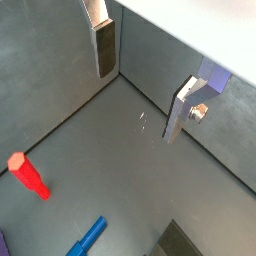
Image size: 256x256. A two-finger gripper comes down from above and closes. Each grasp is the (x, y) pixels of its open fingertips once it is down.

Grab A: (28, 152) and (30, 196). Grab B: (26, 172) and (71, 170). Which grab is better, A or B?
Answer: A

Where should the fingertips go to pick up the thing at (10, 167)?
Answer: [[14, 189], [39, 159]]

